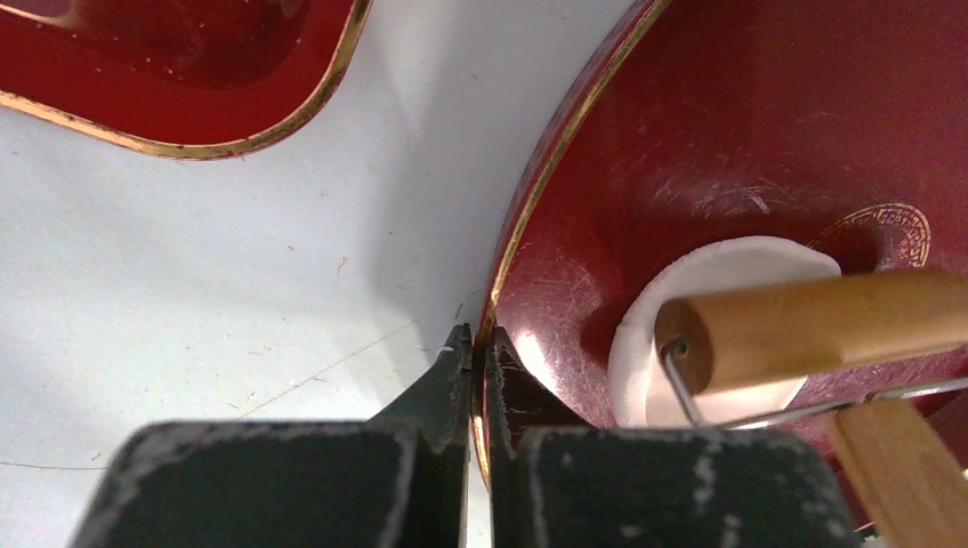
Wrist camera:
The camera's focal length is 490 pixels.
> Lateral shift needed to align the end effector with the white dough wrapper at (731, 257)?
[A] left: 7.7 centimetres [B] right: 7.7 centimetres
B
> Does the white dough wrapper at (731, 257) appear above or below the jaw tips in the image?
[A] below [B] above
B
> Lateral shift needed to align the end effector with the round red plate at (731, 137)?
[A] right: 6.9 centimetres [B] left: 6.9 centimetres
A
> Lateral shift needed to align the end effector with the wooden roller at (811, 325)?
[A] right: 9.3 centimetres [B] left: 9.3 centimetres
A
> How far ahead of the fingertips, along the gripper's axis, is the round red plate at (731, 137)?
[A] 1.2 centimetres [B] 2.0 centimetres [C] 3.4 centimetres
C
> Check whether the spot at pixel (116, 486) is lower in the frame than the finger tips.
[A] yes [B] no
A
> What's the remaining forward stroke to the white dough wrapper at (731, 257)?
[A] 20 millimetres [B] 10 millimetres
A
